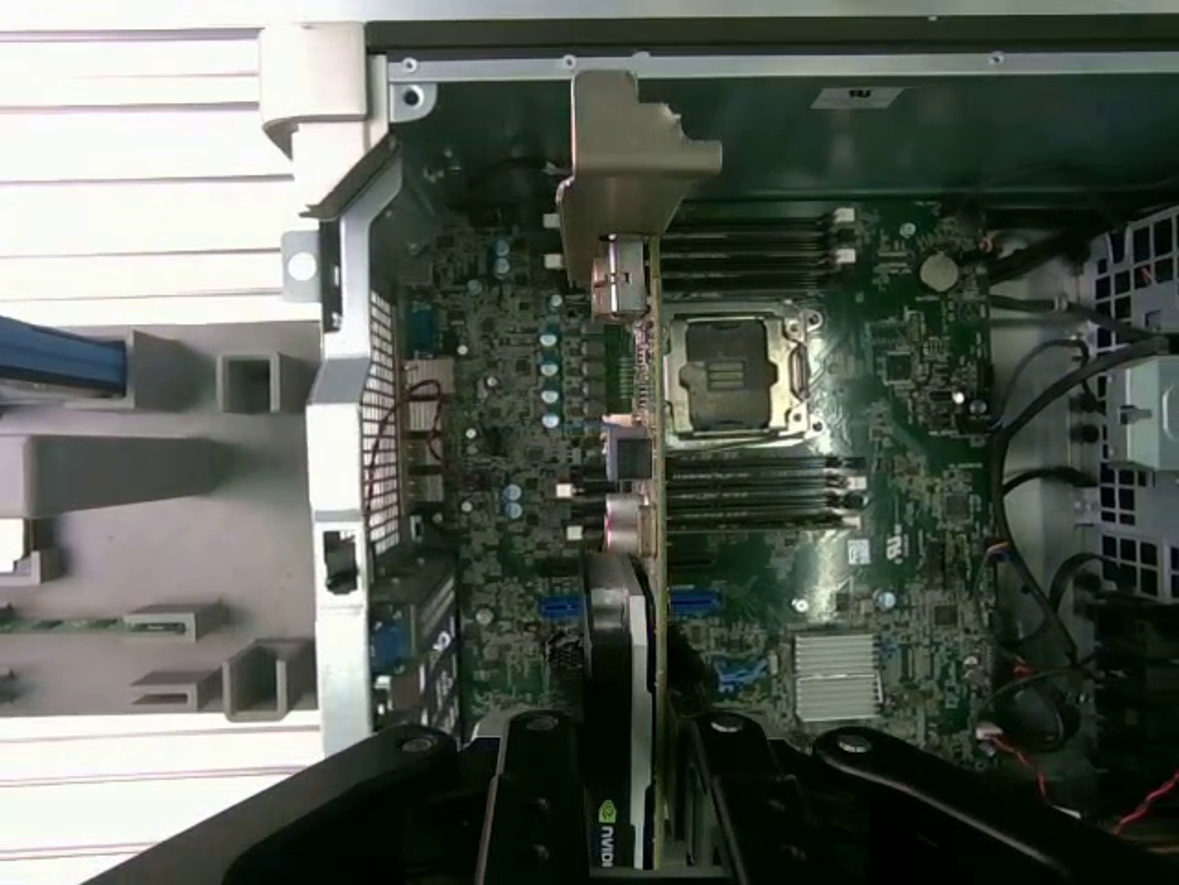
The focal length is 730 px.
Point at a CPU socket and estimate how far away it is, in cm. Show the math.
Pixel: (734, 364)
Opposite edges: (742, 303), (742, 439)
Size in pixels = 439 − 303 = 136 px
Physical size ≈ 7.1 cm
Distance = focal length × physical size ÷ size in pixels = 730 × 7.1 ÷ 136 = 38.1 cm
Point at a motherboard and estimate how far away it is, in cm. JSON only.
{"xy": [824, 354], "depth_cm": 38.0}
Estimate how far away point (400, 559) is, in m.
0.329
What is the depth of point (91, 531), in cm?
38.7
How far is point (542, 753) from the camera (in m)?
0.097
